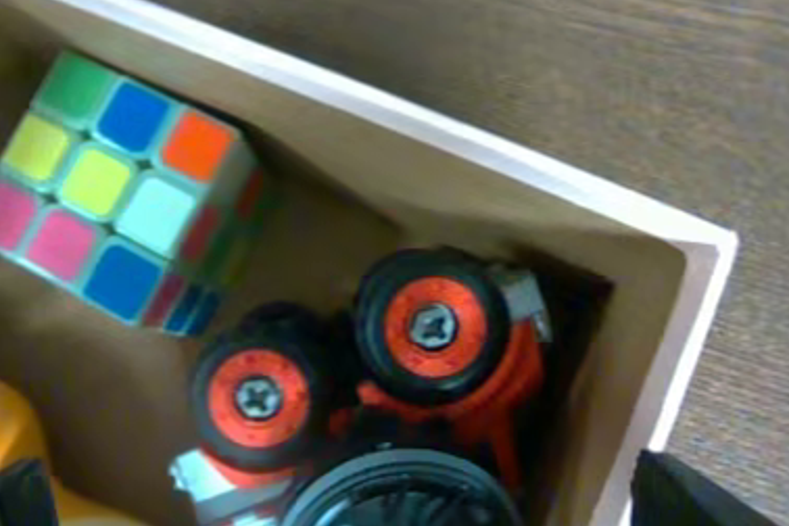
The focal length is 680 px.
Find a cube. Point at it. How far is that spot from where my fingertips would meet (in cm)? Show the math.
Where the fingertips would meet: at (322, 496), depth ≈ 9.5 cm
Cube: at (128, 197), depth ≈ 17.3 cm
Ahead = object depth − fingertip depth = 17.3 − 9.5 = 7.8 cm
Right of the fingertips ≈ -5.0 cm
Down from the fingertips ≈ -4.8 cm
Total distance = √(ahead² + right² + down²) = √(7.8² + (-5.0)² + (-4.8)²) = 10.4 cm
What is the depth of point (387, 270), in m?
0.158
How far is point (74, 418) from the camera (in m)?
0.225
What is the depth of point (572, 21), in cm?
22.9
